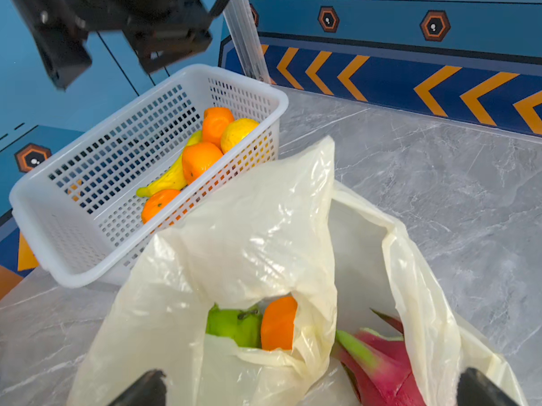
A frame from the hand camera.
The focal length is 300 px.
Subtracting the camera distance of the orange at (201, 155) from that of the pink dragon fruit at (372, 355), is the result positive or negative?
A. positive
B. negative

B

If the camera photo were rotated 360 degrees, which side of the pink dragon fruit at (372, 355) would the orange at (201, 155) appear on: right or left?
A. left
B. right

A

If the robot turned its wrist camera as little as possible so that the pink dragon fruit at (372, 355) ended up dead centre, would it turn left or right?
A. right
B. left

A

